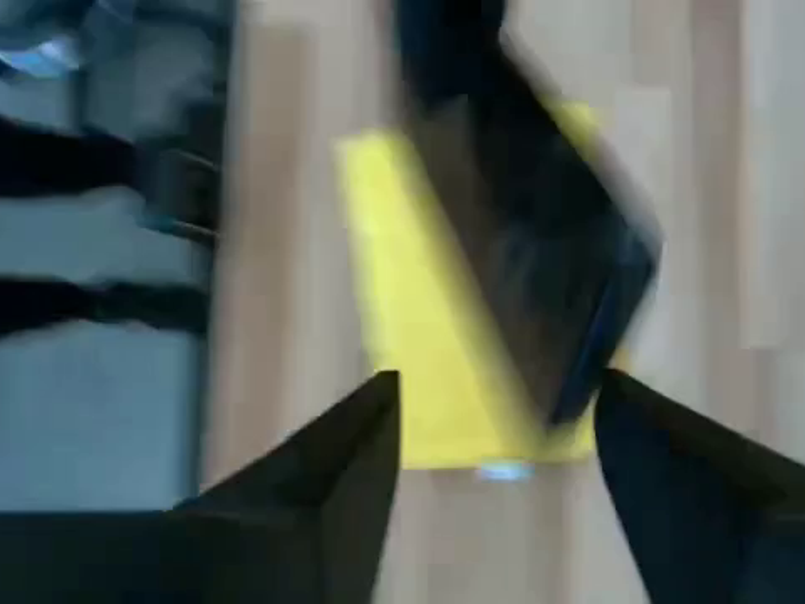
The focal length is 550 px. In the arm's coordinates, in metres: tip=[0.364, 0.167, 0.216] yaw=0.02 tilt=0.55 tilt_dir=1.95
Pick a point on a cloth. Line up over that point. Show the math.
Cloth: pixel (420, 302)
Going straight down, the gripper lands at: (549, 392)
Gap right in the picture ≈ -0.075 m
Gap up in the picture ≈ 0.054 m
Picture right, in the arm's axes = (cos(yaw), sin(yaw)) = (cos(0.02), sin(0.02)) = (1.000, 0.020)
Picture up, in the arm's axes = (-sin(yaw), cos(yaw)) = (-0.020, 1.000)
Move = gap right × picture right + gap up × picture up = -0.075 × (1.000, 0.020) + 0.054 × (-0.020, 1.000) = (-0.076, 0.052) m
Target = tip + move = (0.364, 0.167) + (-0.076, 0.052) = (0.288, 0.219) m
Distance to move = √((-0.076)² + 0.052²) = 0.092 m
Lined up before moving (within 0.02 m)? 0.092 ≥ 0.02, so no
